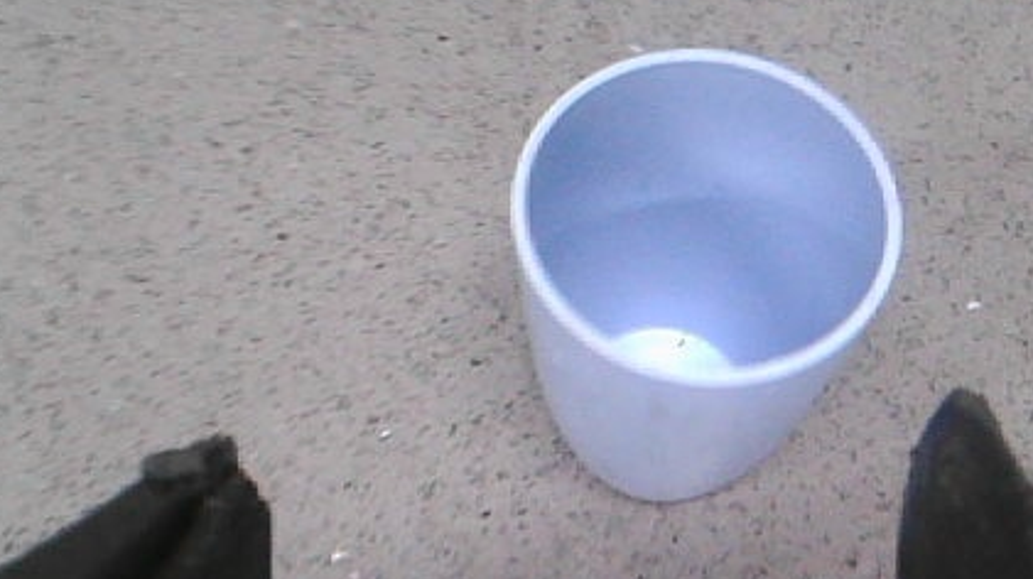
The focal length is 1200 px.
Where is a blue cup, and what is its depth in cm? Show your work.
Location: (705, 207)
Edge pixels: (677, 49), (748, 470)
Size in pixels = sqrt((748 - 677)**2 + (470 - 49)**2) = 427 px
Physical size ~ 9.8 cm
Depth = focal length * physical size / size in pixels = 1200 * 9.8 / 427 = 27.5 cm
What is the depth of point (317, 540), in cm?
30.8
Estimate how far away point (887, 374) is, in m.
0.339
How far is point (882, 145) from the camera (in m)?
0.380
